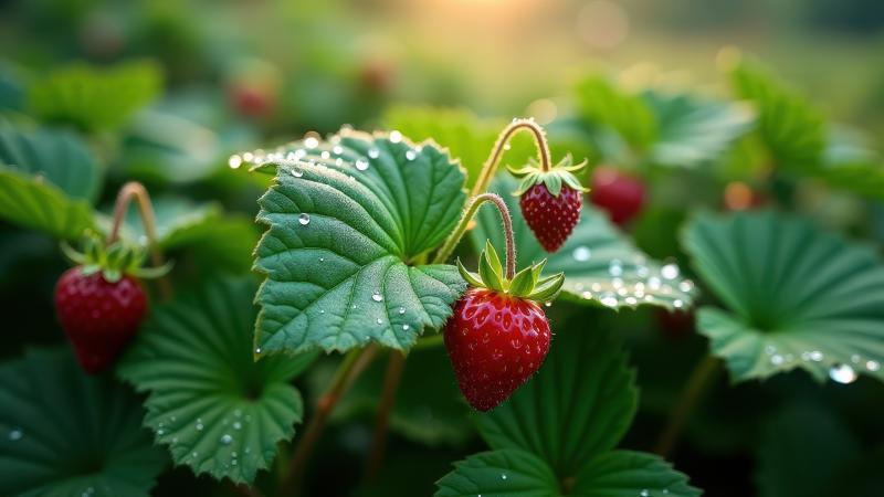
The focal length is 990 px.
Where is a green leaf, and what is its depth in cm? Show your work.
Position in the image: (357, 244)
Opposite edges: (291, 352), (425, 143)
Span in pixels = sqrt((425 - 291)**2 + (352 - 143)**2) = 248 px
Physical span ~ 5.2 cm
Distance from the camera = focal length * physical span / span in pixels = 990 * 5.2 / 248 = 20.8 cm
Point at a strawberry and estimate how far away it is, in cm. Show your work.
Position in the image: (500, 329)
Opposite edges: (477, 409), (526, 267)
Span in pixels = sqrt((526 - 477)**2 + (409 - 267)**2) = 150 px
Physical span ~ 3.1 cm
Distance from the camera = focal length * physical span / span in pixels = 990 * 3.1 / 150 = 20.5 cm
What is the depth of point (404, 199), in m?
0.223
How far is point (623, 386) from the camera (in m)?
0.241
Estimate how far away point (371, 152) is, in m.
0.227
